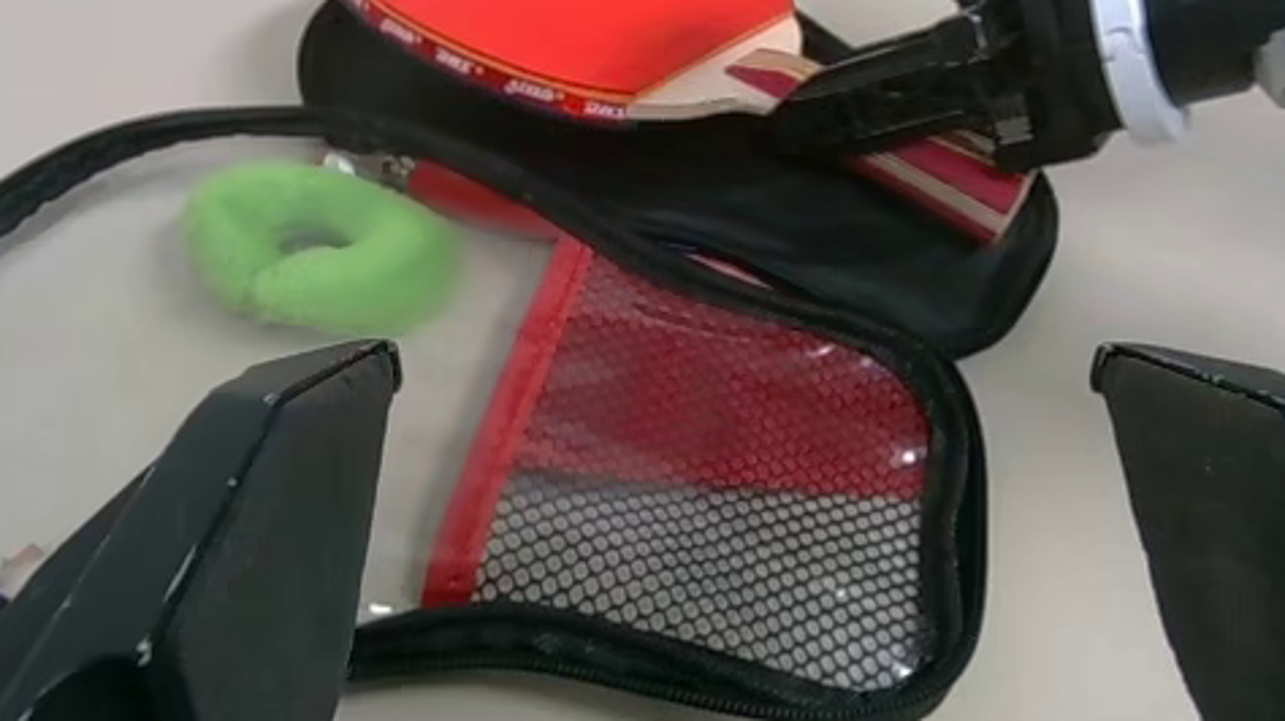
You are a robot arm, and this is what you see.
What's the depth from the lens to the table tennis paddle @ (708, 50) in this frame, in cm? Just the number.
35.9

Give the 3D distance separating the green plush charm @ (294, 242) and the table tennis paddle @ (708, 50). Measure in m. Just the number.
0.150

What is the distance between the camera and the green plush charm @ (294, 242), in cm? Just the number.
29.3

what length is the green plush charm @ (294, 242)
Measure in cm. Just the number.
7.4

